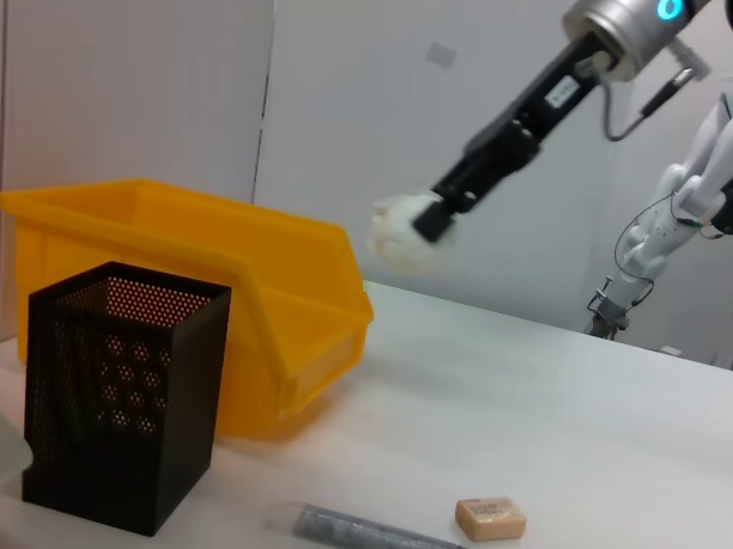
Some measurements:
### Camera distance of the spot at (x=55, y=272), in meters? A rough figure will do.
0.47 m.

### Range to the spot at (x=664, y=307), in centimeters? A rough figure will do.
241 cm.

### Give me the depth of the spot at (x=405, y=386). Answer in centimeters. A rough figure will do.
58 cm.

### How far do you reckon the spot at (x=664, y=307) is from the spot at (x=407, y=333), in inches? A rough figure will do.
77 in.

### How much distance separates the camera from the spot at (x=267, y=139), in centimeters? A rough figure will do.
88 cm.

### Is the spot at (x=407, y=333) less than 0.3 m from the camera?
No.

